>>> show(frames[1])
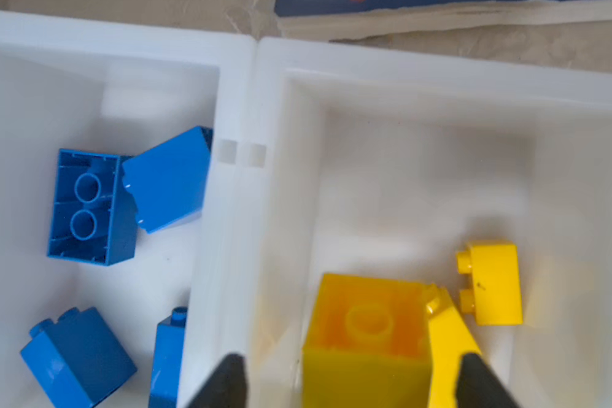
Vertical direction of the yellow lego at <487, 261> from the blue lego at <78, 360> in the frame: up
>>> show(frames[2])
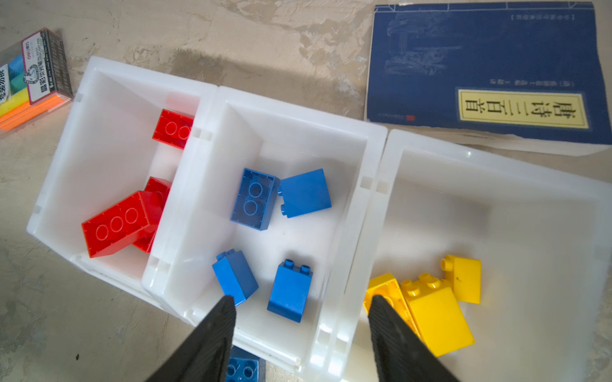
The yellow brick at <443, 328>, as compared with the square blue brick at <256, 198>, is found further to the right in the image.
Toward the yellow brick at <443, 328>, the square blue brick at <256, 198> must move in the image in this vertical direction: down.
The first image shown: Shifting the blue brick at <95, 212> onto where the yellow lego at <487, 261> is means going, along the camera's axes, 17.9 cm to the right, 1.7 cm down and 1.7 cm back.
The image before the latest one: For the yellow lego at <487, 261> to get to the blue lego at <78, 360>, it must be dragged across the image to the left.
